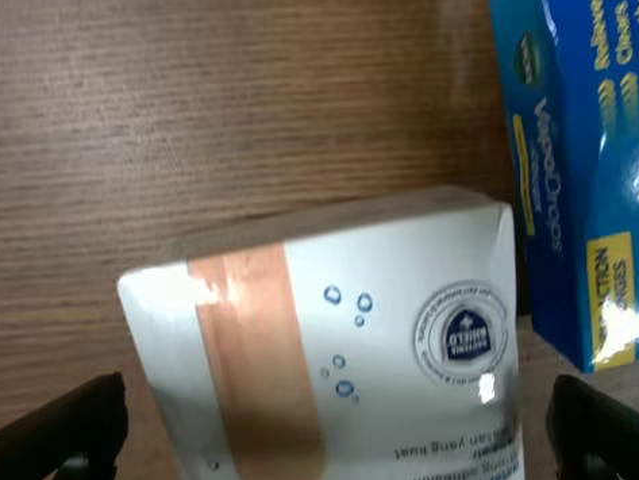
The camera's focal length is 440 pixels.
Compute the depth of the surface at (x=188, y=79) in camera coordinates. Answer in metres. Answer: Somewhere near 0.119 metres.
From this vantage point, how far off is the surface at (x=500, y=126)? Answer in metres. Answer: Roughly 0.120 metres from the viewpoint.
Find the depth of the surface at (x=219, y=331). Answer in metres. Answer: About 0.087 metres from the camera.
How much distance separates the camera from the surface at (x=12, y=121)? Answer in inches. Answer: Approximately 4.8 inches.
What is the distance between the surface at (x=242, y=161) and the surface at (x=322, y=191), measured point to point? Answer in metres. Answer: Roughly 0.024 metres in a straight line.
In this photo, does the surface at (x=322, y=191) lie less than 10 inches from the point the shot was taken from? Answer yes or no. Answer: yes
